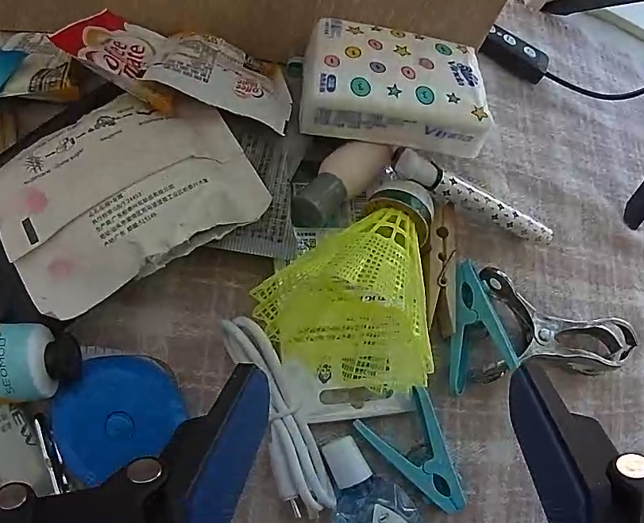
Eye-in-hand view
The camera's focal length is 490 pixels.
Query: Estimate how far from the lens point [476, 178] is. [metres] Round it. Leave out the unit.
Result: 0.22
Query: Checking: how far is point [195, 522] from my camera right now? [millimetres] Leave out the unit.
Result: 72
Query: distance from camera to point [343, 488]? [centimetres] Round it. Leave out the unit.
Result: 16
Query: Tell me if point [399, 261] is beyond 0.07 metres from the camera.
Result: yes
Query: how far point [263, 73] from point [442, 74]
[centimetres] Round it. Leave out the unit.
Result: 8
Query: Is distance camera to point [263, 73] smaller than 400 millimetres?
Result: yes
